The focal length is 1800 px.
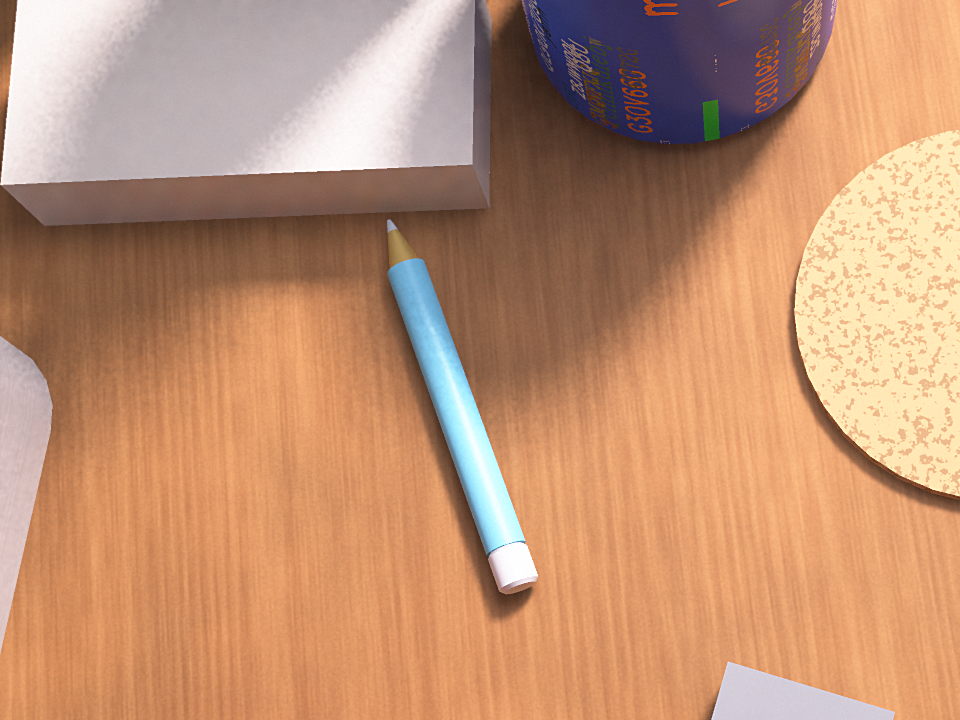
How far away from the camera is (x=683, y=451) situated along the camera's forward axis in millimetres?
438

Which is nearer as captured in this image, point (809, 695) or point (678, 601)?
point (809, 695)

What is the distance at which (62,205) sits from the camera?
46.5 cm

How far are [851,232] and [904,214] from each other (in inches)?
0.54

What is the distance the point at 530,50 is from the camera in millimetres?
473

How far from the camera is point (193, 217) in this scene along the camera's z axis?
0.472 meters

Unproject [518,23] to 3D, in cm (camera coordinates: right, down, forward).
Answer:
(1.0, -8.9, 47.6)

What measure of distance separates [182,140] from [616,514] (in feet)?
0.466

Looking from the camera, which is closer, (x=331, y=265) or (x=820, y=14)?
(x=820, y=14)

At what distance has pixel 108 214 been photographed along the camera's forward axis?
0.471 m

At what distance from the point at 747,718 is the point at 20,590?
0.604 feet

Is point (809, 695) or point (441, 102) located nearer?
point (809, 695)

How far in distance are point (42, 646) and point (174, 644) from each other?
34 mm

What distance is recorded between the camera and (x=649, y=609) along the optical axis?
428mm

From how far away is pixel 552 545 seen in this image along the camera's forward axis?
0.436 metres

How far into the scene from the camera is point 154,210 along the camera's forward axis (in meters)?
0.467

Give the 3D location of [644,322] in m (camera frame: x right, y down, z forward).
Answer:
(0.041, -0.009, 0.448)

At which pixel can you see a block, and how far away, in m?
[247,108], 0.447 m
